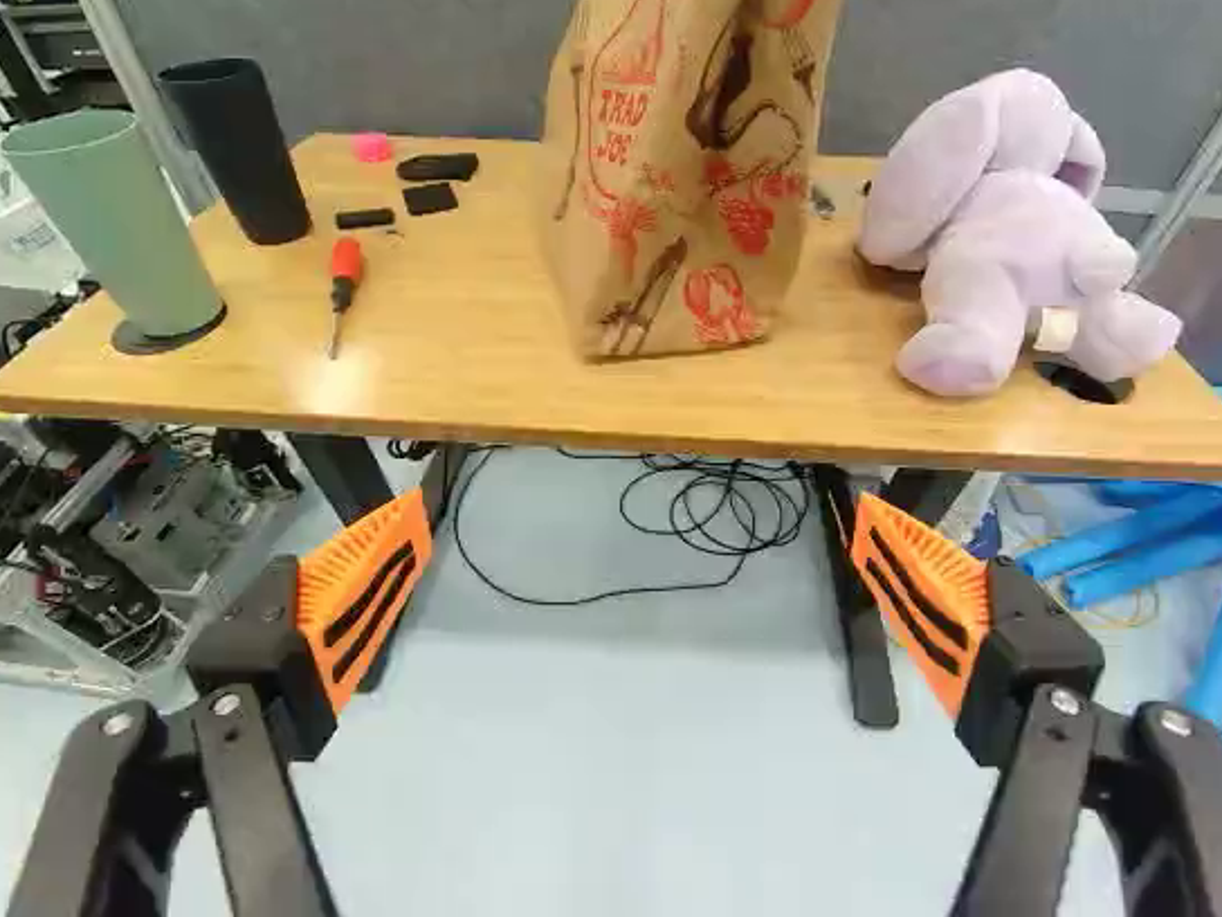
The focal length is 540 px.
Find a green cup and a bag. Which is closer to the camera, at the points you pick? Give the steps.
Green cup: pixel (88, 165), depth ≈ 37.1 cm
Bag: pixel (688, 73), depth ≈ 32.2 cm
Compare the depths: 32.2 < 37.1
Answer: bag
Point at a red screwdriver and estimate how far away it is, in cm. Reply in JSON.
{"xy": [347, 264], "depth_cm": 53.5}
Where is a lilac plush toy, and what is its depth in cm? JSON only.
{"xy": [982, 196], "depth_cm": 46.0}
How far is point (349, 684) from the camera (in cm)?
13.2
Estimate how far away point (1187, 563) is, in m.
1.079
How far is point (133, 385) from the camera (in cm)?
43.1
